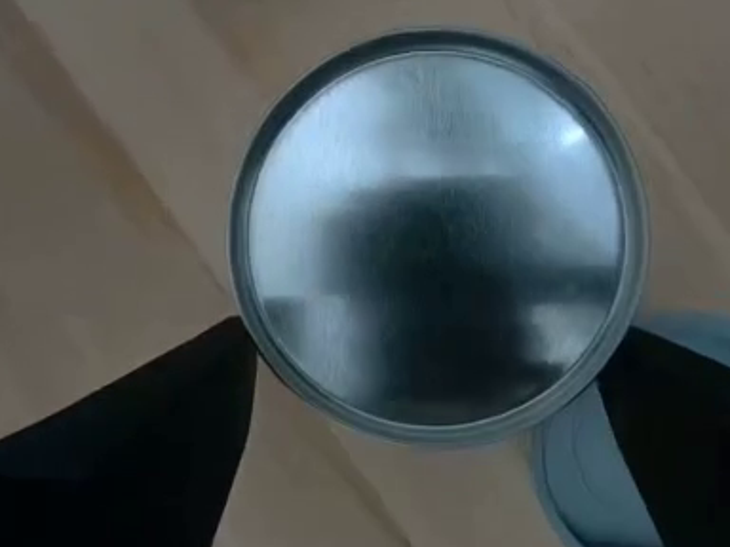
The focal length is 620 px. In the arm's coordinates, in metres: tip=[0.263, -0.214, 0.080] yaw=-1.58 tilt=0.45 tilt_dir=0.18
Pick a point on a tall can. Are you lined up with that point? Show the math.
Tall can: at (436, 236)
Where the gripper would land: (441, 355)
Offset right in the picture ≈ 0.000 m
Offset up in the picture ≈ 0.019 m
Picture right, in the arm's axes = (cos(yaw), sin(yaw)) = (cos(-1.58), sin(-1.58)) = (-0.009, -1.000)
Picture up, in the arm's axes = (-sin(yaw), cos(yaw)) = (1.000, -0.009)
Move = offset right * picture right + offset up * picture up = 0.000 * (-0.009, -1.000) + 0.019 * (1.000, -0.009) = (0.019, 0.000) m
Target = tip + move = (0.263, -0.214) + (0.019, 0.000) = (0.282, -0.214) m
Length of the move = sqrt(0.019^2 + 0.000^2) = 0.019 m
Lined up (within 0.02 m)? 0.019 < 0.02, so yes
